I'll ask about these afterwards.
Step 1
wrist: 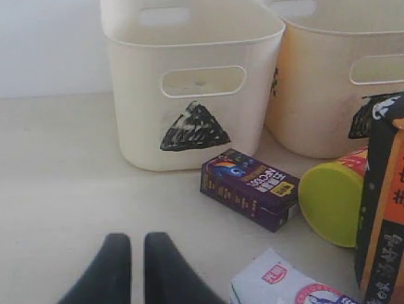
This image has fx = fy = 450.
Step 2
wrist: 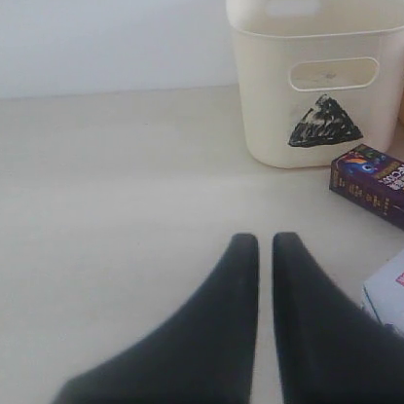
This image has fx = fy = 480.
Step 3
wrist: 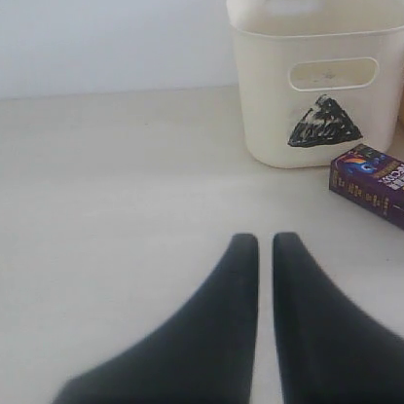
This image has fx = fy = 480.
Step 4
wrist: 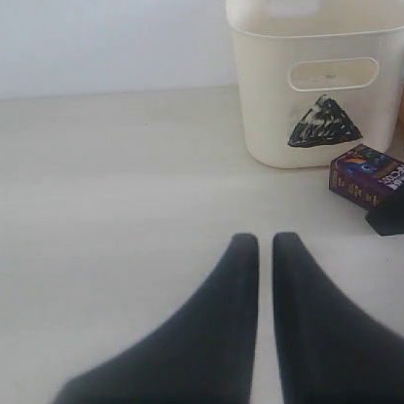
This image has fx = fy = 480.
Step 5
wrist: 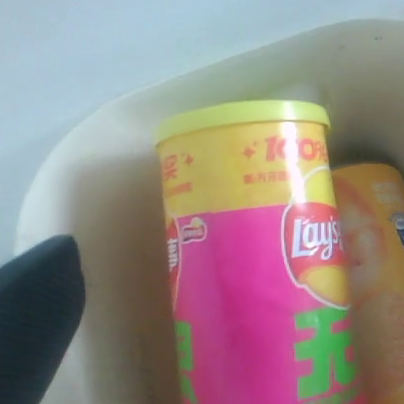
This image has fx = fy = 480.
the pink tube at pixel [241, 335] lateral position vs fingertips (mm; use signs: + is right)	-10
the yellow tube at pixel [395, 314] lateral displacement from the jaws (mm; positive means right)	+51
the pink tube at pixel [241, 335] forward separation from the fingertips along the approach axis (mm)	21
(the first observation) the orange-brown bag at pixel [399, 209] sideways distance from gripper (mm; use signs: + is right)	+151
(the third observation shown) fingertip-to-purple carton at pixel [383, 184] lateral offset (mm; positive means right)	+96
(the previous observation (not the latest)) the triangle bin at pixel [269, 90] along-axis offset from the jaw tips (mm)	323
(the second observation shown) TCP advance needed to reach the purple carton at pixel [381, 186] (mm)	266
